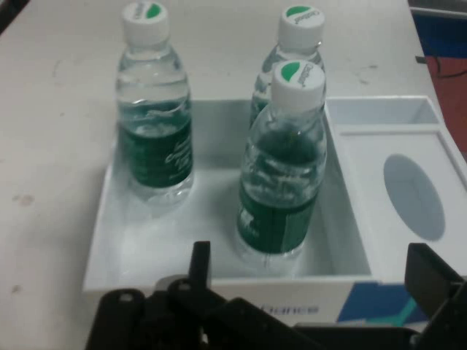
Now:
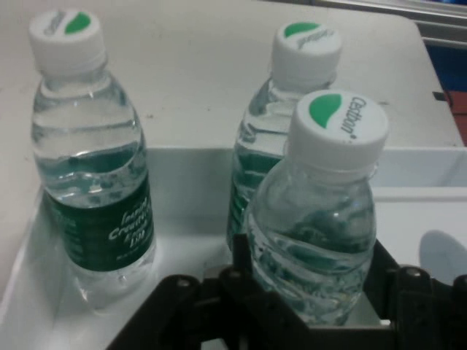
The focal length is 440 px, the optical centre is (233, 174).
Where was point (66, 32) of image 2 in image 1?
[145, 17]
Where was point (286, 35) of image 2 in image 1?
[287, 15]
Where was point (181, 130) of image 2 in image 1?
[205, 90]
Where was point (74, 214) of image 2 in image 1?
[143, 143]
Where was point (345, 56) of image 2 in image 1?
[342, 26]
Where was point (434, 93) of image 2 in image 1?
[416, 57]
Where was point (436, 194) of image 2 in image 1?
[400, 129]
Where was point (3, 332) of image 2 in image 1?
[105, 215]
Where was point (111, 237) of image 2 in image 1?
[166, 160]
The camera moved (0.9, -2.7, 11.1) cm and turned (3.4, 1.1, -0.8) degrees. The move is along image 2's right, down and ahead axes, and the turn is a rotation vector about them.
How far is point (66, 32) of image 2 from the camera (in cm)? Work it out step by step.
Match in image 1: (145, 17)
Lens distortion: small
With the camera's turn undone = (145, 17) rotated by (-3.4, -1.1, 0.8) degrees = (140, 44)
Disparity in x = 140 - 66 = 74 px
Pixels from centre = 140 - 233 = -93 px
Depth = (focal length * move right - pixels from centre * move ahead) / disparity = (440 * 0.9 - (-93) * 11.1) / 74 = (396 - (-1032.3)) / 74 = 1428.3 / 74 = 19.3 cm
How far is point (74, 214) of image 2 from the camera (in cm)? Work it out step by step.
Match in image 1: (143, 143)
Lens distortion: small
With the camera's turn undone = (143, 143) rotated by (-3.4, -1.1, 0.8) degrees = (135, 168)
Disparity in x = 135 - 74 = 61 px
Pixels from centre = 135 - 233 = -98 px
Depth = (focal length * move right - pixels from centre * move ahead) / disparity = (440 * 0.9 - (-98) * 11.1) / 61 = (396 - (-1087.8)) / 61 = 1483.8 / 61 = 24.3 cm
